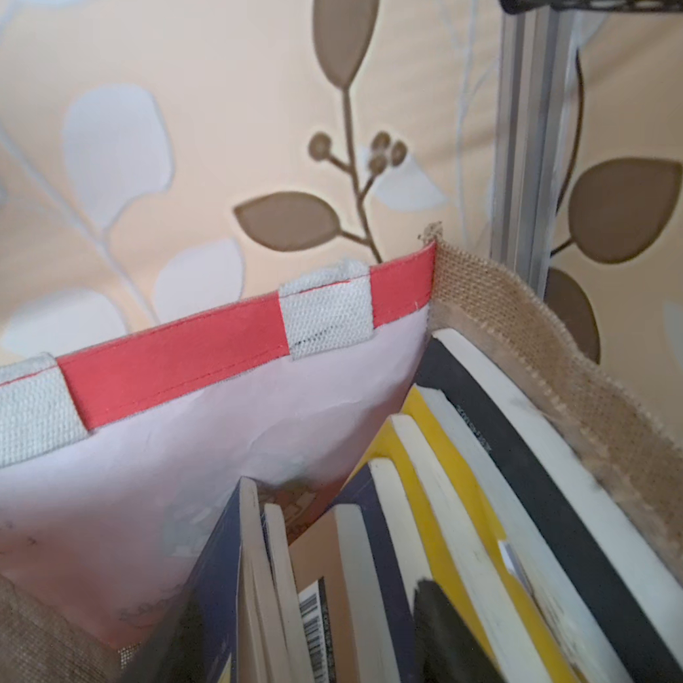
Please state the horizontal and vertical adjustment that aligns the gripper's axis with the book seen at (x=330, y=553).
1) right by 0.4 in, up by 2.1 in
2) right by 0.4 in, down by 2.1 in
2)
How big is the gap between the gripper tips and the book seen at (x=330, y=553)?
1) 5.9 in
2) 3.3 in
2)
